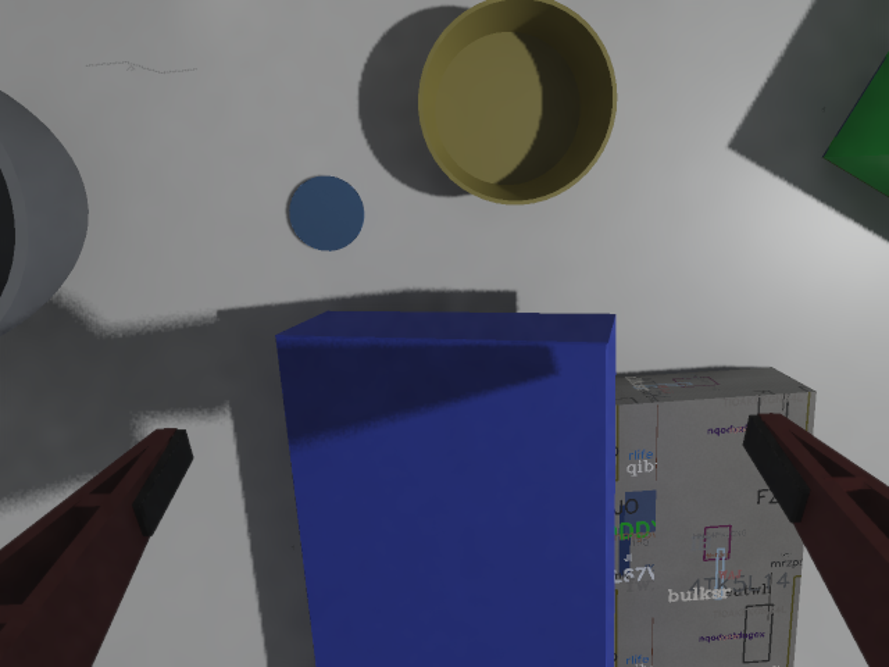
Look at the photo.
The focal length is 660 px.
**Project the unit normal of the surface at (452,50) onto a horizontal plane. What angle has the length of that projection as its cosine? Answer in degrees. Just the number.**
12

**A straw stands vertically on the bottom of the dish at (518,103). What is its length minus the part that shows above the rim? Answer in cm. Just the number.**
2.1

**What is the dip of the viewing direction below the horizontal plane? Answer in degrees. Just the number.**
76

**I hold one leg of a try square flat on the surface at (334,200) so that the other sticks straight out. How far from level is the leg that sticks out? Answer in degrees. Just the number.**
90

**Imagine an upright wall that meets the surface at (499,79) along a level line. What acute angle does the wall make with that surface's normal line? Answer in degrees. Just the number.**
0

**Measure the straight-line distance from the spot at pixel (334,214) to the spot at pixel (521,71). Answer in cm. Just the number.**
7.2

